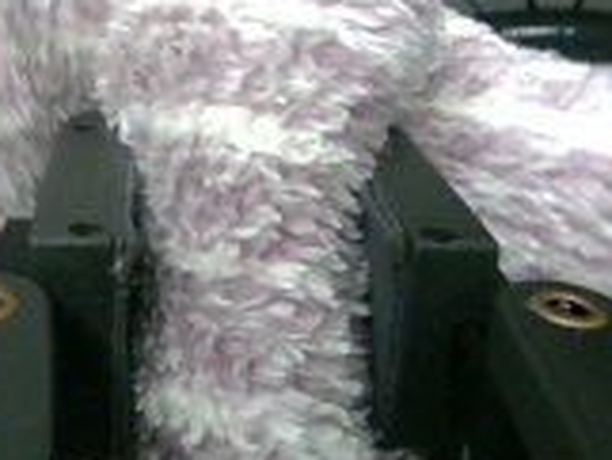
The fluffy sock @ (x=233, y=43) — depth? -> Maybe 9.5 cm.
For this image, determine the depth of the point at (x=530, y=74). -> It's roughly 12.7 cm from the lens.
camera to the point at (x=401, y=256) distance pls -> It's roughly 8.5 cm from the lens.
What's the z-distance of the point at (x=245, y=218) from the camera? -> Looks like 9.2 cm.
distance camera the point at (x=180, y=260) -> Depth: 9.2 cm.
